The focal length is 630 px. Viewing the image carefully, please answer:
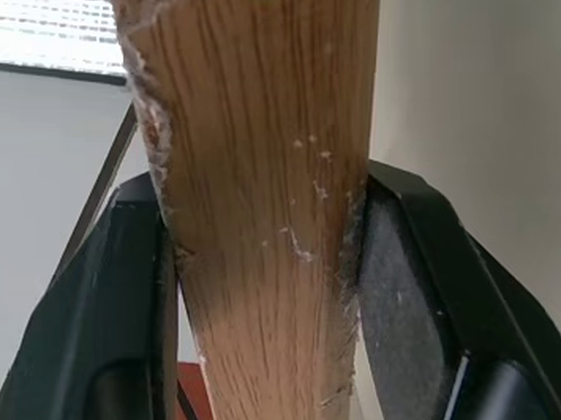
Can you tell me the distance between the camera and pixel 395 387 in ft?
0.269

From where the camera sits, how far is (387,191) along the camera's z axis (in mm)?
85

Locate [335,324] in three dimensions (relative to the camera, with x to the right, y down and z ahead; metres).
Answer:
(0.009, 0.018, 0.105)

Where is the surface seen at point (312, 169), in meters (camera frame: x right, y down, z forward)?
(0.004, -0.005, 0.078)

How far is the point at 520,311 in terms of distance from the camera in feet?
0.234

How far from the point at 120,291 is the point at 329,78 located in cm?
3.4

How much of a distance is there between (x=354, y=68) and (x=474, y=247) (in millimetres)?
25

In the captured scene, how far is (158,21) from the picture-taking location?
65mm

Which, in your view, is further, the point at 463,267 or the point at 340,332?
the point at 340,332

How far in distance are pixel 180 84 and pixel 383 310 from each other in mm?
40

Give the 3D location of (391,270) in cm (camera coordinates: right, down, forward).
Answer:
(1.4, 0.7, 8.1)

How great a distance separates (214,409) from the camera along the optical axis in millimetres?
128

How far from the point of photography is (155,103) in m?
0.070

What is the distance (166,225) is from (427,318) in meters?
0.034

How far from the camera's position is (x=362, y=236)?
9.1cm

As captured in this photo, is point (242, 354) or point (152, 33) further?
point (242, 354)

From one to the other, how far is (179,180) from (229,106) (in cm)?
1.2

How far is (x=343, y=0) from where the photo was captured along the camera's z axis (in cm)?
6.7

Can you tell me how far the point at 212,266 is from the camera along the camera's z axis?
87 mm

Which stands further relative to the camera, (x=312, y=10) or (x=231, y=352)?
(x=231, y=352)
